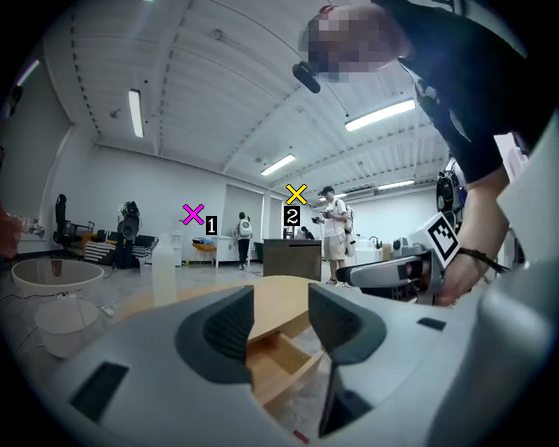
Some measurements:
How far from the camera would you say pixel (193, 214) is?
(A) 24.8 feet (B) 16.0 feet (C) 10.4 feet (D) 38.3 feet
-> C
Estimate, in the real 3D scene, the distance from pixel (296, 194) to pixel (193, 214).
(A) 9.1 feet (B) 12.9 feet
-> B
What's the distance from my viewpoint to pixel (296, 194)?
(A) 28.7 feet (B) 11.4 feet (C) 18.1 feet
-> C
